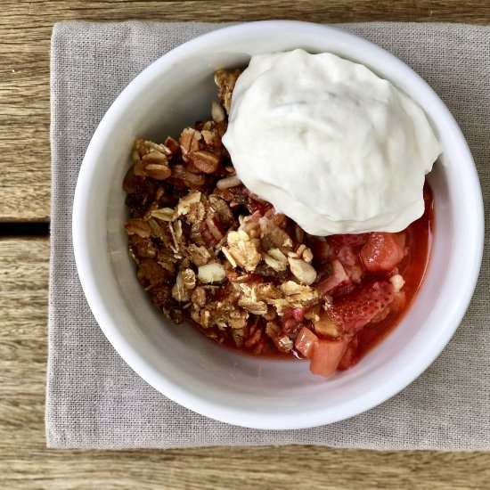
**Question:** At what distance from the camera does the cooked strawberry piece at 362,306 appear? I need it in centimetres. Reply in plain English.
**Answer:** That's 33 centimeters.

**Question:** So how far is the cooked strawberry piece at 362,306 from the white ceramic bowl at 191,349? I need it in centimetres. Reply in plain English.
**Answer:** I'd say 6 centimeters.

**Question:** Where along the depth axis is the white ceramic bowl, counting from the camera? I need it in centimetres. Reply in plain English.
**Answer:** Maybe 34 centimeters.

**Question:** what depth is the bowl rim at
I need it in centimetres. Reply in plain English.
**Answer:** Depth: 32 centimeters.

